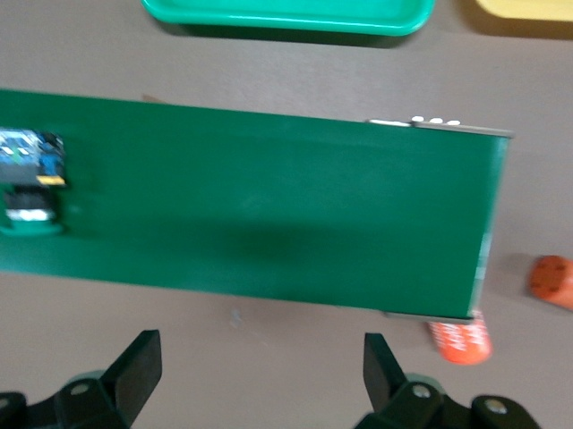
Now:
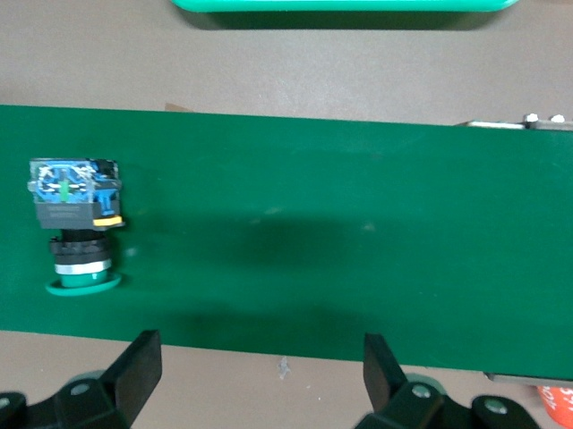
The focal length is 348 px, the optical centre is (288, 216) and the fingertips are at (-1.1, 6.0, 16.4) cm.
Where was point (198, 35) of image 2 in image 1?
[170, 40]
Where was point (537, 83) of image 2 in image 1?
[439, 93]
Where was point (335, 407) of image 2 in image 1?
[280, 351]
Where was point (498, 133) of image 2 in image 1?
[390, 129]
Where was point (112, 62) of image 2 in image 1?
[98, 57]
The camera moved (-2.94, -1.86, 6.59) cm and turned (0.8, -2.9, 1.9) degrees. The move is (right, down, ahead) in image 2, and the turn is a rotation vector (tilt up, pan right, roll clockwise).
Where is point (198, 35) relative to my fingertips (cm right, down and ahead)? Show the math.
Match in image 1: (170, 40)
Lens distortion: small
Without the rotation = (170, 40) rotated by (-0.8, 2.9, -1.9) degrees = (185, 52)
Disparity in y = 52 - 35 = 17 px
Pixels from centre = 52 - 216 = -164 px
Depth = (focal length * move down - pixels from centre * move ahead) / disparity = (348 * (-1.86) - (-164) * 6.59) / 17 = (-647.28 - (-1080.76)) / 17 = 433.48 / 17 = 25.5 cm
Right of the camera ~ -6.7 cm
Down from the camera ~ -13.4 cm
Offset = (right, down, depth) - fingertips = (-6.7, -13.4, 25.5) - (-1.1, 6.0, 16.4) = (-5.6, -19.4, 9.1) cm
Between the fingers? no
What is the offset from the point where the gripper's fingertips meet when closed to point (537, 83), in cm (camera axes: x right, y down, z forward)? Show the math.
Match in image 1: (439, 93)
Lens distortion: small
Without the rotation = (439, 93) rotated by (-0.8, 2.9, -1.9) degrees = (455, 90)
Disparity in x = 455 - 537 = -82 px
Pixels from centre = 455 - 288 = 167 px
Depth = (focal length * move right - pixels from centre * move ahead) / disparity = (348 * (-2.94) - 167 * 6.59) / (-82) = (-1023.12 - 1100.53) / (-82) = -2123.65 / (-82) = 25.9 cm
Right of the camera ~ 18.8 cm
Down from the camera ~ -10.0 cm
Offset = (right, down, depth) - fingertips = (18.8, -10.0, 25.9) - (-1.1, 6.0, 16.4) = (19.9, -16.0, 9.5) cm
Between the fingers? no
